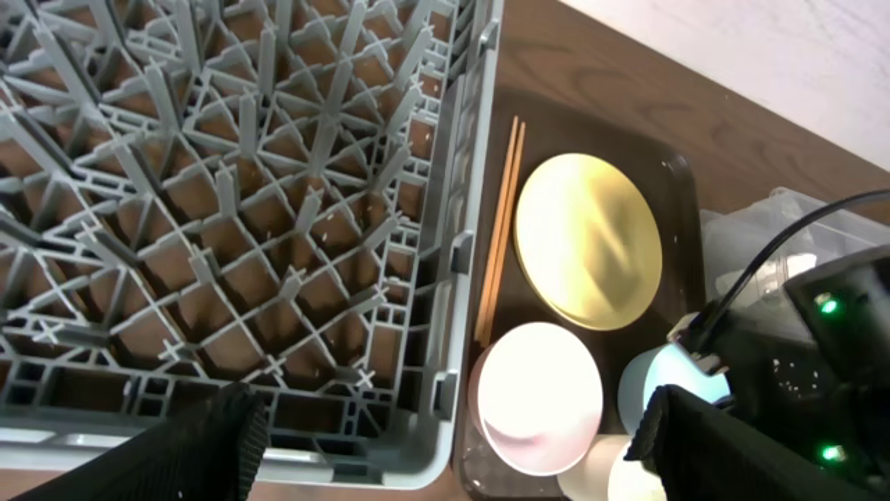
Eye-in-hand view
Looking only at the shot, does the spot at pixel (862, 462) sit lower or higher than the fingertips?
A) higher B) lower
B)
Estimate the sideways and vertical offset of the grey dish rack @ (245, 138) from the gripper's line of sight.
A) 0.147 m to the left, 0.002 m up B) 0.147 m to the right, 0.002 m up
A)
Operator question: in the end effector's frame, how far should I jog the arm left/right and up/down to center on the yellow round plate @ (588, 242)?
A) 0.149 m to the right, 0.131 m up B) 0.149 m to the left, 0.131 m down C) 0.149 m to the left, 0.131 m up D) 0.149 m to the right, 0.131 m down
D)
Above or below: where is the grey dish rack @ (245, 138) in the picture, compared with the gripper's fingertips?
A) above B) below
A)
